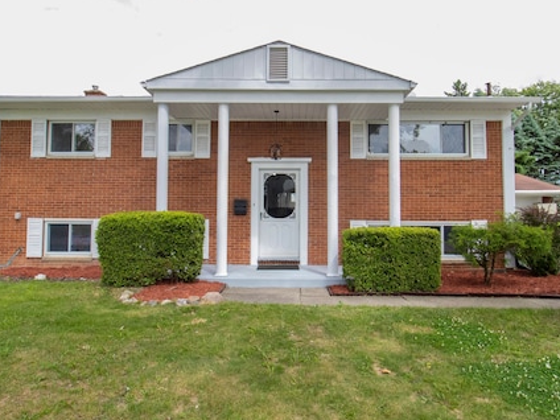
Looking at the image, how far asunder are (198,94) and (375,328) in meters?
5.40

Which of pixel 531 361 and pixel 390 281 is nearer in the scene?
pixel 531 361

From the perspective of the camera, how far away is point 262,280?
23.2ft

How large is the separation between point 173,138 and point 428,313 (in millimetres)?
6676

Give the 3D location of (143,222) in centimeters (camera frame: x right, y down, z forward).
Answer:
(-239, 21, 654)

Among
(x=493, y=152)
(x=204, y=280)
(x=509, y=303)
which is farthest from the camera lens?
(x=493, y=152)

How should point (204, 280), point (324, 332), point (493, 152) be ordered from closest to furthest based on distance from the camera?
point (324, 332)
point (204, 280)
point (493, 152)

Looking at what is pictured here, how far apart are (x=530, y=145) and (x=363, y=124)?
2310 cm

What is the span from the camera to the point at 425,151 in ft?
28.4

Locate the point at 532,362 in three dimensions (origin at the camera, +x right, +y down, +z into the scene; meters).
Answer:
(2.45, 1.47, 3.61)

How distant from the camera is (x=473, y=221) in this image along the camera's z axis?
8.53 m

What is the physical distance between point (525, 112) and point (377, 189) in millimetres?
3805

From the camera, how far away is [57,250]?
29.2 ft

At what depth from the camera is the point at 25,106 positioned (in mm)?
8718

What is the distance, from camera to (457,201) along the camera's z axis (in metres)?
8.53

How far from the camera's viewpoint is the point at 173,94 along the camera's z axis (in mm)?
7346

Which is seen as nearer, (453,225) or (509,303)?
(509,303)

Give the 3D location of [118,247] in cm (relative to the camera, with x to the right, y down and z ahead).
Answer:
(-283, 65, 655)

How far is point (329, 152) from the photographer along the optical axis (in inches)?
285

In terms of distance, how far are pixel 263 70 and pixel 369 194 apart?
3633 millimetres

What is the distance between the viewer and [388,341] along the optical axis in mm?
4150

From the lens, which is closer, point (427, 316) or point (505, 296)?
point (427, 316)

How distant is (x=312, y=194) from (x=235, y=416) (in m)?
6.29
